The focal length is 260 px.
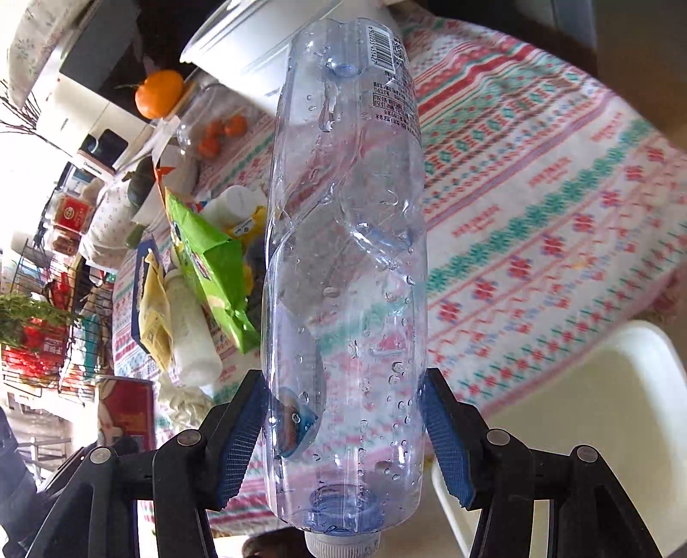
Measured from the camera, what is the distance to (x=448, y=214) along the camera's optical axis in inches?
8.71

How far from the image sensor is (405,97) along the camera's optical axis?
4.54 inches

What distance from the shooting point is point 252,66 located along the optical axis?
257mm

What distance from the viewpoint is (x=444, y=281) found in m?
0.210

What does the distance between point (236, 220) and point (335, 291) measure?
0.188m

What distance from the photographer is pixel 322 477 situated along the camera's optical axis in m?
0.089

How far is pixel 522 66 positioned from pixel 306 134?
0.273 meters

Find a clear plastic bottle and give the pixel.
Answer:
(348,241)

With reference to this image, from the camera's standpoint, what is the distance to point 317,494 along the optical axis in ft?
0.285

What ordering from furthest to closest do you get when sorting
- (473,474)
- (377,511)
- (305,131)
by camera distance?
(305,131), (377,511), (473,474)

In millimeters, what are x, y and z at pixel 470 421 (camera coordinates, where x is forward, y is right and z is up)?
(78, 38, -40)

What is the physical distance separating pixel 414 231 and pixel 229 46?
294 mm

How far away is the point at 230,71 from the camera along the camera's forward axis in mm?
268

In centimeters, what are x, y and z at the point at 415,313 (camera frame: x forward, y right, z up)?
(10.4, 2.5, -0.9)

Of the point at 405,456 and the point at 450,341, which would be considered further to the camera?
the point at 450,341

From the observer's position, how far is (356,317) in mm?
98

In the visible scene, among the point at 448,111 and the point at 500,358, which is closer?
the point at 500,358

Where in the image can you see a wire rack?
(38, 343)

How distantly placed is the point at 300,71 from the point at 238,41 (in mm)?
199
